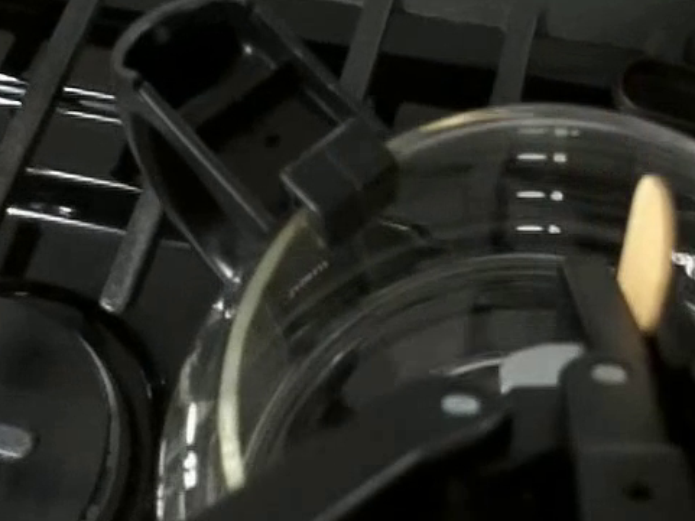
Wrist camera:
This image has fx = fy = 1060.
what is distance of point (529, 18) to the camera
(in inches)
13.9in
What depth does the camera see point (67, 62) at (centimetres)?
36.0cm
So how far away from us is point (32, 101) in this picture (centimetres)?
35.3cm
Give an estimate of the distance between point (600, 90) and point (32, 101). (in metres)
0.189m
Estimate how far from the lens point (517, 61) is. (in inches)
13.6in
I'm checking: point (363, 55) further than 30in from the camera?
No
